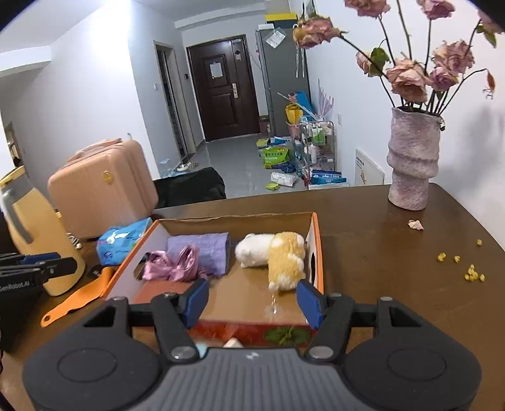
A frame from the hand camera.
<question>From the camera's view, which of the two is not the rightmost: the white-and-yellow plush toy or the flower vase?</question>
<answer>the white-and-yellow plush toy</answer>
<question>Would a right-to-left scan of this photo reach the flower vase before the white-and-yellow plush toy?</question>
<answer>yes</answer>
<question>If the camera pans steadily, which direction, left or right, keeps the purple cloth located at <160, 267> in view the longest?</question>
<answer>left</answer>
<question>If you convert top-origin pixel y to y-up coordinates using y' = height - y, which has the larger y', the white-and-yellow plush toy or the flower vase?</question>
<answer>the flower vase</answer>
